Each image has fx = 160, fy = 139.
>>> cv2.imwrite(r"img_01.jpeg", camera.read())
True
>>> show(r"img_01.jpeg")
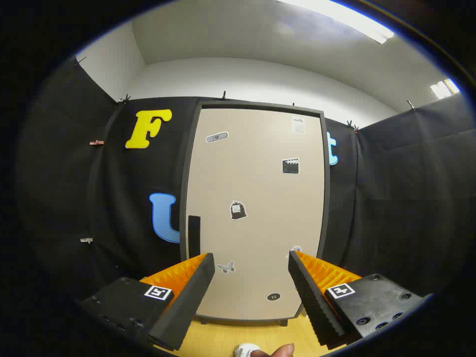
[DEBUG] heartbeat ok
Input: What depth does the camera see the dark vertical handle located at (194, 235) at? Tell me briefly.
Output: Roughly 372 mm from the viewpoint.
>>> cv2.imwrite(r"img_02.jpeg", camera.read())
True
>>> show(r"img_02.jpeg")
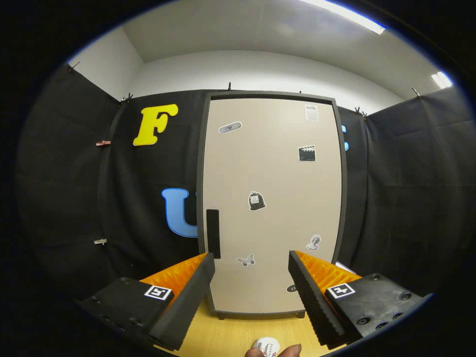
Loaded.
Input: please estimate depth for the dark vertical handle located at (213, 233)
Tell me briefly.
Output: Its depth is about 385 mm.
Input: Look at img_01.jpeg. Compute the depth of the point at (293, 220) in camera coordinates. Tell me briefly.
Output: Around 365 mm.
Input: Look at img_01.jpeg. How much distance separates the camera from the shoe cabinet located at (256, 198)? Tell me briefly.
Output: I'd estimate 380 mm.
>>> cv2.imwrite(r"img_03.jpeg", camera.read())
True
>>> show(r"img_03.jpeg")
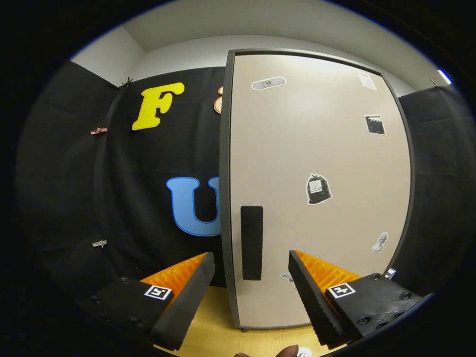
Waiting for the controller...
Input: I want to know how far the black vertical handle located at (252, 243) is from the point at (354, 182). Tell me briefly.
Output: It comes to 197 mm.
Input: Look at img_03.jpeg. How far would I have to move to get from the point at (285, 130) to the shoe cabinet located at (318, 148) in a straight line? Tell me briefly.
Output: Roughly 58 mm in a straight line.
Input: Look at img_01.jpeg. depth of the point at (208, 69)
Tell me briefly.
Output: That's 1051 mm.
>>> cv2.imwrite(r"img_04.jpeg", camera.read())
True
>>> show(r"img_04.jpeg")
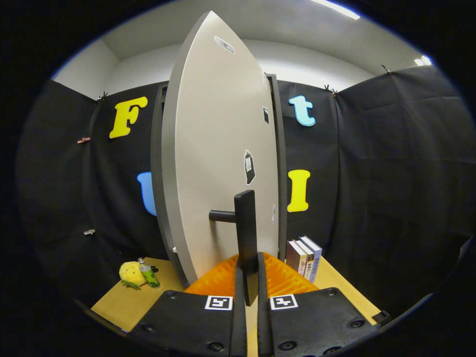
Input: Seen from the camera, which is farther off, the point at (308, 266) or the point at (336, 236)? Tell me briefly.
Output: The point at (336, 236), by depth.
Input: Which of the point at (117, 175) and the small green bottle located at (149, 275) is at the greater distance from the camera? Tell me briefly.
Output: The point at (117, 175) is farther.
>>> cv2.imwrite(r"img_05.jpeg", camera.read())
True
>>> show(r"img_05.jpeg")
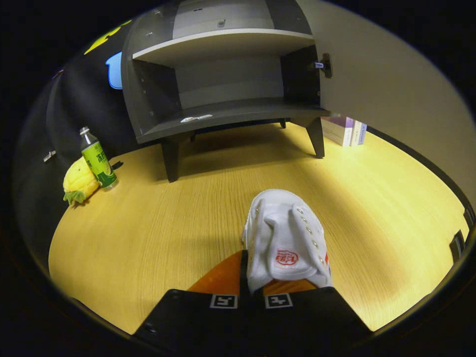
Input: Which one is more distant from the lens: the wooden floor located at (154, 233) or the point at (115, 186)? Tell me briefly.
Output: The point at (115, 186) lies farther out.
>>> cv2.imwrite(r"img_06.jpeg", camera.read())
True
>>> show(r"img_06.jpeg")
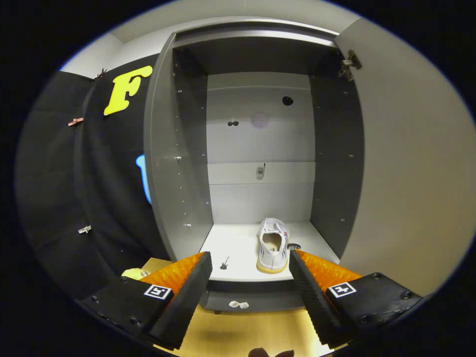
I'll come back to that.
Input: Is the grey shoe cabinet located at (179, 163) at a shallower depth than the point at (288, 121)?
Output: yes
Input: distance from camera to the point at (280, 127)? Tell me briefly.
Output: 465 mm, roughly.
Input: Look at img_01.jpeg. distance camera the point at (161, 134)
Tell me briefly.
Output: Maybe 846 mm.
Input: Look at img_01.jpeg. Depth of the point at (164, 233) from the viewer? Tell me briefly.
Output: I'd estimate 773 mm.
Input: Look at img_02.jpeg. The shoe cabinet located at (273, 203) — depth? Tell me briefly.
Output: I'd say 368 mm.
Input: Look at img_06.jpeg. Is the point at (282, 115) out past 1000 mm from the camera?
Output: no
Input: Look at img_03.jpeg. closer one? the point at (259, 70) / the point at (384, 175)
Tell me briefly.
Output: The point at (384, 175) sits closer.
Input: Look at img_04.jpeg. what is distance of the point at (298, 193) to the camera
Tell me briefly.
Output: It's roughly 977 mm from the lens.
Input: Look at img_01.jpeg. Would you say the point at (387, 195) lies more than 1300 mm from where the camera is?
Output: no
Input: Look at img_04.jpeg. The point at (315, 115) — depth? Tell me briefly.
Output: That's 939 mm.
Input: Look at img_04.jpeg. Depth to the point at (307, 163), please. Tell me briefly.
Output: Looks like 961 mm.
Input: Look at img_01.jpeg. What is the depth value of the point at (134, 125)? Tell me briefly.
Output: Depth: 829 mm.
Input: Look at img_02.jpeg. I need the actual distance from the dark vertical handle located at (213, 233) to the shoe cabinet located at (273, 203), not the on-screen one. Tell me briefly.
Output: I get 173 mm.
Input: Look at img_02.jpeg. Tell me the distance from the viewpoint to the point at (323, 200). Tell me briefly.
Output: About 349 mm.
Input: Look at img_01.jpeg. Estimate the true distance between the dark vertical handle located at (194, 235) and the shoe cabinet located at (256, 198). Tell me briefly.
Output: I'd say 187 mm.
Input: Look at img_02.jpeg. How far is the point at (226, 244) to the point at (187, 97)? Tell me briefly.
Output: Roughly 961 mm.
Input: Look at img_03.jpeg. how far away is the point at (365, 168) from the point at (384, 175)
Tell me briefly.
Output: ~48 mm
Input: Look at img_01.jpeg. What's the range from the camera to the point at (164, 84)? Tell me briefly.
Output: Somewhere near 971 mm.
